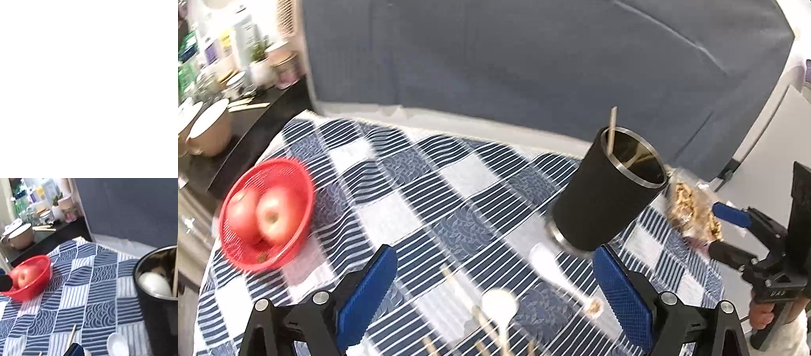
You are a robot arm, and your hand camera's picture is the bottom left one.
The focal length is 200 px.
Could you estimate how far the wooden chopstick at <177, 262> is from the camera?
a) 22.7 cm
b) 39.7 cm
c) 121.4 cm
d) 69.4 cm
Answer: a
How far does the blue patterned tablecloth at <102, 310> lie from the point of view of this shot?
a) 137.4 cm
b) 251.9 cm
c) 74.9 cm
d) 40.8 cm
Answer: d
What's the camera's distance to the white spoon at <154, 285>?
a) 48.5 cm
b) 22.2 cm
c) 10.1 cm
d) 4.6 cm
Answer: b
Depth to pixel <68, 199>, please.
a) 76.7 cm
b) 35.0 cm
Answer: a
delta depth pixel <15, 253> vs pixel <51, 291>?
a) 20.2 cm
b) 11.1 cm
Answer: a
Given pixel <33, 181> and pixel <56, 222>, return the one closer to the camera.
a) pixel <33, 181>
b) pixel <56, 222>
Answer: b
